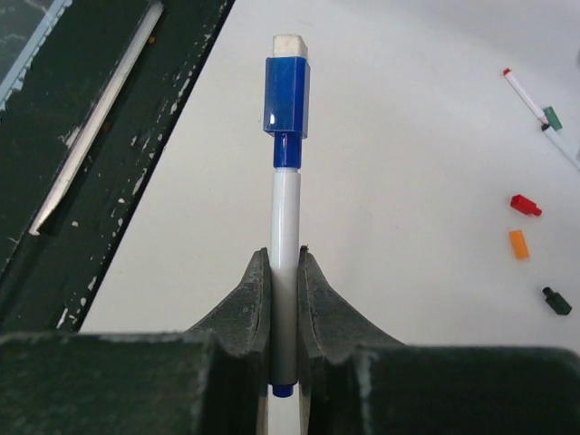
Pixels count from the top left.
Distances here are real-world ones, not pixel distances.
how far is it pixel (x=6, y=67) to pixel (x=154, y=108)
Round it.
12 cm.

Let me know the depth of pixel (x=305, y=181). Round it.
37 cm.

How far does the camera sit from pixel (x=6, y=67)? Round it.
31 cm.

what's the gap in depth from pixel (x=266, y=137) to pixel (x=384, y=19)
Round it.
7 cm.

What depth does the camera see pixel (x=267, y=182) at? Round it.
36 cm.

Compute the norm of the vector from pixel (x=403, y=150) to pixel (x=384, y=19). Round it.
16 cm.

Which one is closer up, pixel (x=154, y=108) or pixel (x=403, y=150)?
Pixel (x=154, y=108).

